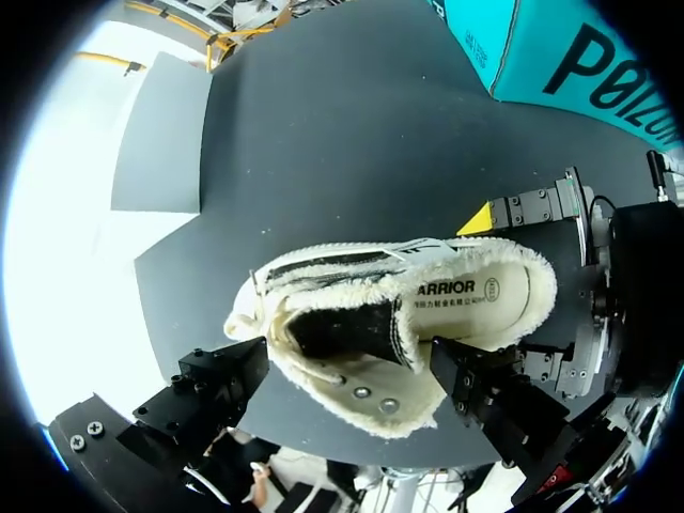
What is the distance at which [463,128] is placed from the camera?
0.496 feet

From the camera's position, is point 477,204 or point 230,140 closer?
point 477,204

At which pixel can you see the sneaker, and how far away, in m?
(395,321), 0.105 m

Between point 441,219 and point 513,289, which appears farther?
point 441,219

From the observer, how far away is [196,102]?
234mm

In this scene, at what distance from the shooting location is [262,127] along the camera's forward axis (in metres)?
0.218

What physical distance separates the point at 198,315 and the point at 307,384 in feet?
0.870

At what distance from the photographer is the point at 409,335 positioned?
101 millimetres

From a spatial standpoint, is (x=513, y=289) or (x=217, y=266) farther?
(x=217, y=266)

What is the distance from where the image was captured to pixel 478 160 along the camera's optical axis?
151 millimetres

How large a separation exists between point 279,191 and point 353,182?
0.079 meters

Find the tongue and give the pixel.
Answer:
(342, 331)

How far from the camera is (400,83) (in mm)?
163

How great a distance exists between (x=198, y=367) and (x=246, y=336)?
0.084 metres

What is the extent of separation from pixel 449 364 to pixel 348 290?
53 millimetres

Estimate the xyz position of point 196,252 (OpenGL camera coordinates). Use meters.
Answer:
(-0.220, 0.015, -0.272)

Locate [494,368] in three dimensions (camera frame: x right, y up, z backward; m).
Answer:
(0.052, -0.038, -0.062)

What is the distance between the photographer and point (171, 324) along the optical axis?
0.330 meters

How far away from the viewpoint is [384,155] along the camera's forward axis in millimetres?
178
